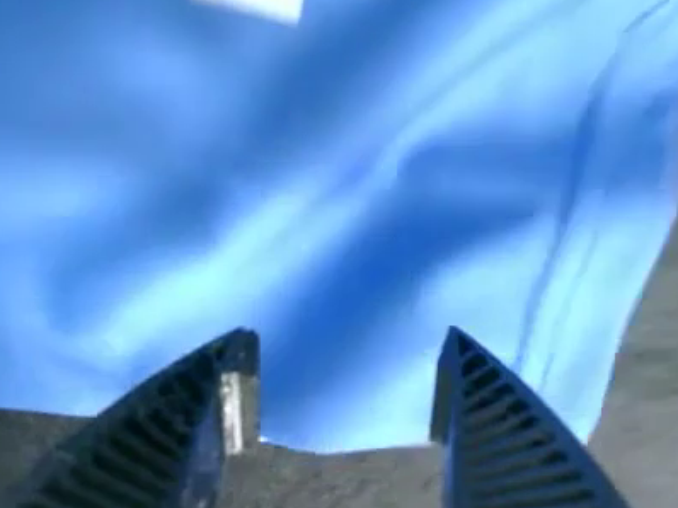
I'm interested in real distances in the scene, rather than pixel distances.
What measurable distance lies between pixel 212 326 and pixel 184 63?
0.205ft

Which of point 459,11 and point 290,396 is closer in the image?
point 459,11

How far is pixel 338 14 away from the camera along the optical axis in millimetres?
152

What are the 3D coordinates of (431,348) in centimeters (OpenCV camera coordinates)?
(2.2, 2.2, 18.5)

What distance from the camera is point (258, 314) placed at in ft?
0.597

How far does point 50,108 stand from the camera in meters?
0.160

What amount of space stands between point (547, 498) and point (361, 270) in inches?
3.49

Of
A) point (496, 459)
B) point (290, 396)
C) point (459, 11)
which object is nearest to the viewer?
point (496, 459)

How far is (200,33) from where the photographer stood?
154 millimetres

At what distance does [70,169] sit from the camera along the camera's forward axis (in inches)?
6.53

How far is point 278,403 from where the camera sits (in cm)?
19.3

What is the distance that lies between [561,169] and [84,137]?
0.334 feet

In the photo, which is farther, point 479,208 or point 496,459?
point 479,208

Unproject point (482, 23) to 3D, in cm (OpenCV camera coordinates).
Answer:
(2.8, -4.5, 15.3)

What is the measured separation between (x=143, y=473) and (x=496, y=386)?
5.2 centimetres

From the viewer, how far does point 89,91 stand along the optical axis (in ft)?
0.521

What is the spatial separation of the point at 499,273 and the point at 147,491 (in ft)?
0.347

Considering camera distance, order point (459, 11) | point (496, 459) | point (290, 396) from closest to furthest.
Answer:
point (496, 459)
point (459, 11)
point (290, 396)

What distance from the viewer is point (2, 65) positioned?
15.6 centimetres

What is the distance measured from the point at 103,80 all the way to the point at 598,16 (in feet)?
0.327

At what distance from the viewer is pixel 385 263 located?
177 millimetres

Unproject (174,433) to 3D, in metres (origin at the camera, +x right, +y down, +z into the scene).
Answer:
(-0.023, 0.025, 0.106)
